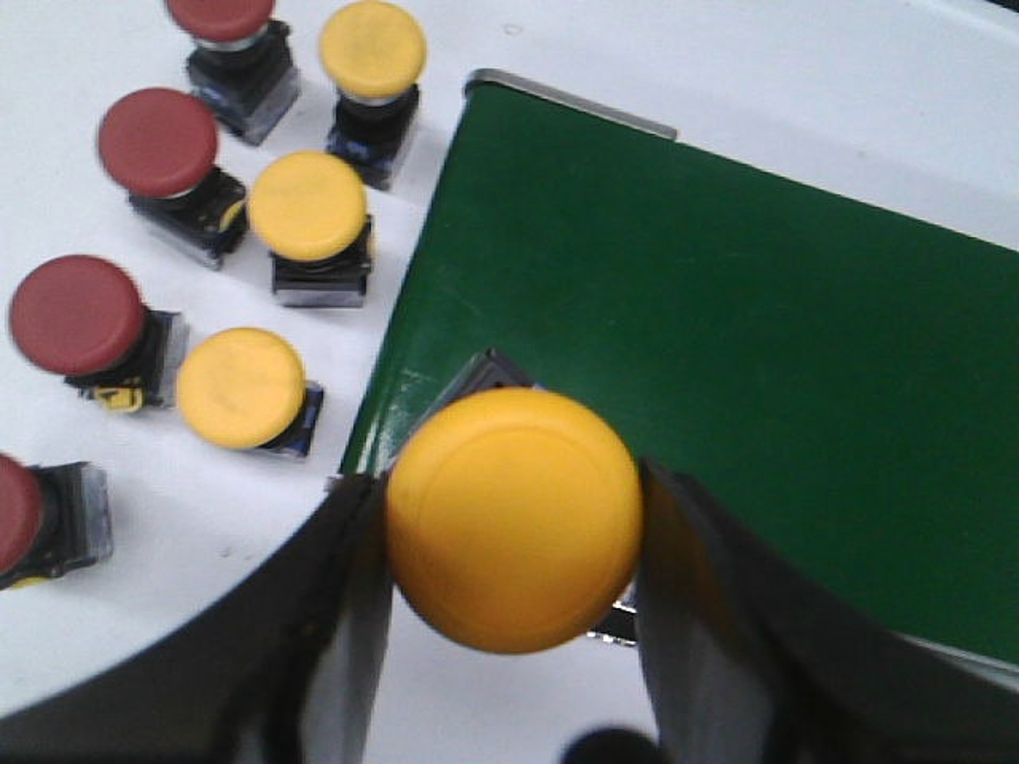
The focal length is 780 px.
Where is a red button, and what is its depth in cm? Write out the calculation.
Pixel: (156, 134)
Edge pixels: (157, 88), (157, 196)
Span in pixels = 196 - 88 = 108 px
True span: about 3.8 cm
Distance = focal length * true span / span in pixels = 780 * 3.8 / 108 = 27.4 cm
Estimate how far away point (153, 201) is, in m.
0.28
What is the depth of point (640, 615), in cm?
12.3
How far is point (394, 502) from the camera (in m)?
0.12
